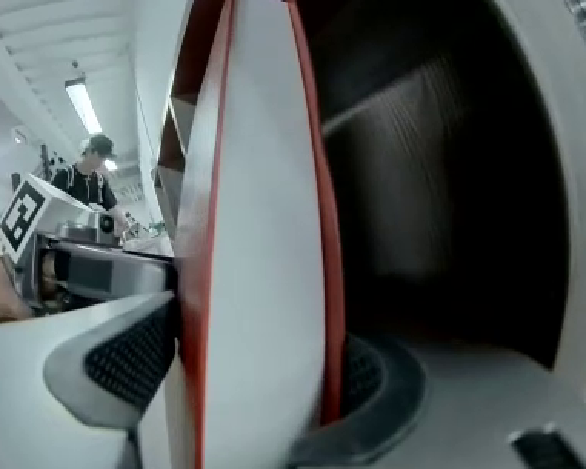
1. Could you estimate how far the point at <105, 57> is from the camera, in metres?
1.331 metres
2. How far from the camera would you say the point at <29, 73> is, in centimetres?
91.5 centimetres
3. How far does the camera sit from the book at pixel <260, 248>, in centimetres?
6.6 centimetres
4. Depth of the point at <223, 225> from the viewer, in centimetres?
6.2 centimetres
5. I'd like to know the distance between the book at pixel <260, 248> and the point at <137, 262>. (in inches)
4.0 inches
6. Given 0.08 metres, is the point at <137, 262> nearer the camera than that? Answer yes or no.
no
